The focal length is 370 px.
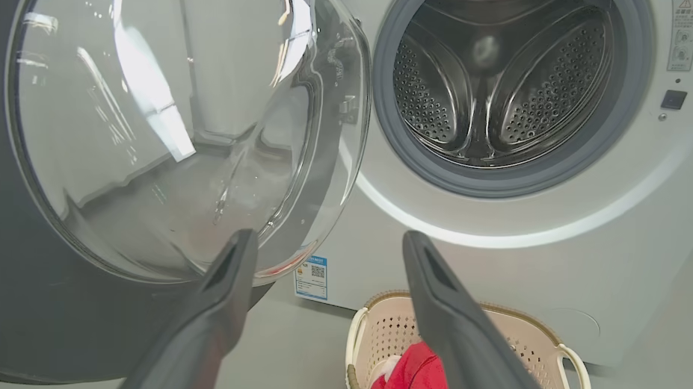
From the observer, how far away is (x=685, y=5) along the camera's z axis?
34.6 cm

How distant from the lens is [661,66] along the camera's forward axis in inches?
14.89

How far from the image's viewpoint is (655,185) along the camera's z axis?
1.389 ft

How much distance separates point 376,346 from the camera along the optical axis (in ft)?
1.797

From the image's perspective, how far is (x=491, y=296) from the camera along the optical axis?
0.559 meters

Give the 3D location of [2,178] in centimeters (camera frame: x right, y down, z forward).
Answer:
(-17.0, -0.8, 17.3)

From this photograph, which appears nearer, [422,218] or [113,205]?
[113,205]

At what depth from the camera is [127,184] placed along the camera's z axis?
21.1 cm

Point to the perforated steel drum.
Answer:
[501,68]

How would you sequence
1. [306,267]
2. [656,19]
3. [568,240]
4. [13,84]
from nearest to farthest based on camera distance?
[13,84] < [656,19] < [568,240] < [306,267]

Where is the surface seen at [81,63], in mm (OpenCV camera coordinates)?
(-135, -67, 180)

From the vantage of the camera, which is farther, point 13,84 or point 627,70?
point 627,70

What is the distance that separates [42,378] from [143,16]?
0.744 ft

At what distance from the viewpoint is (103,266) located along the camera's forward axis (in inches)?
9.29

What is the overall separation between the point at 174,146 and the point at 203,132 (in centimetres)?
2.0

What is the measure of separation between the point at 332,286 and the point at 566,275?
1.170 feet

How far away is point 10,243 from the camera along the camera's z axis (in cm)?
18.4

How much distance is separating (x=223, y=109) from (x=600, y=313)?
1.840 feet
